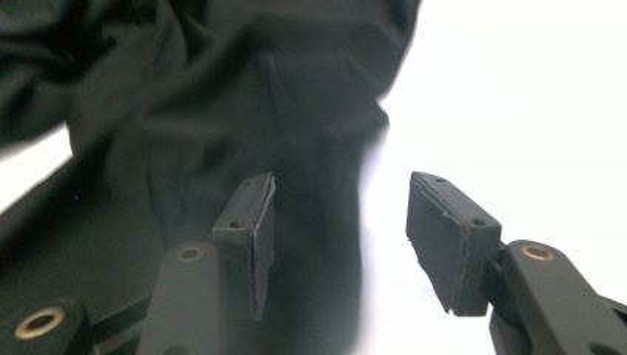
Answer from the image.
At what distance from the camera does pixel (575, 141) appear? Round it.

approximately 14 cm

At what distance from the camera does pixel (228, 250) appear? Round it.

approximately 7 cm

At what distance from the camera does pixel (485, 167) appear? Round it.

approximately 14 cm

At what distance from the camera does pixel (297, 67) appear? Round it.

approximately 17 cm

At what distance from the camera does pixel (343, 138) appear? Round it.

approximately 14 cm

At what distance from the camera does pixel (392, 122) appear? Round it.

approximately 16 cm

